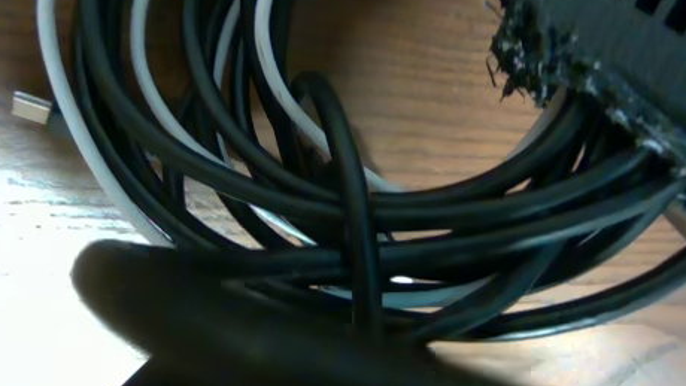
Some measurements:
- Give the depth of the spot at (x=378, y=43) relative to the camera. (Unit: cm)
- 13.1 cm
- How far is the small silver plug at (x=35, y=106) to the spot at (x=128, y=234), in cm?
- 3.8 cm
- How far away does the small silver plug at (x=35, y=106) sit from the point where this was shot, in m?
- 0.101 m
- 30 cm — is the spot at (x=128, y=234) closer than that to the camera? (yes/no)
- yes
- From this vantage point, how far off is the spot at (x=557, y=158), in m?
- 0.081 m
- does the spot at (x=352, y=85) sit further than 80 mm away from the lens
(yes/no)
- yes
